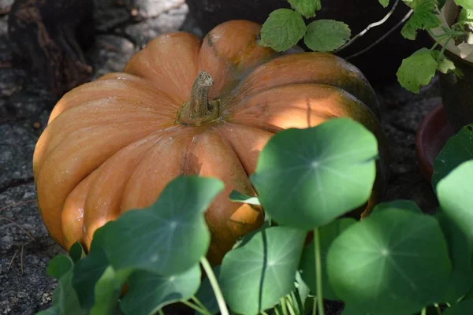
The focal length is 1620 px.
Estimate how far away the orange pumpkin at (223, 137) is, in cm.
130.4
